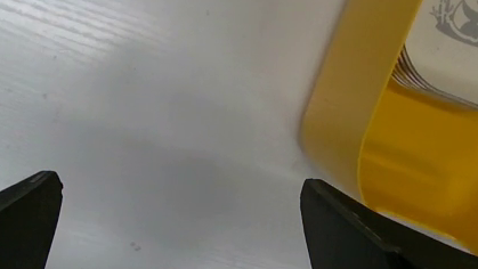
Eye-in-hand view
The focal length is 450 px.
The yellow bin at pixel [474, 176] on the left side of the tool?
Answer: No.
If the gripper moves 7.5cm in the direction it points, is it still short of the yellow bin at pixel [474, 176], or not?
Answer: Yes.
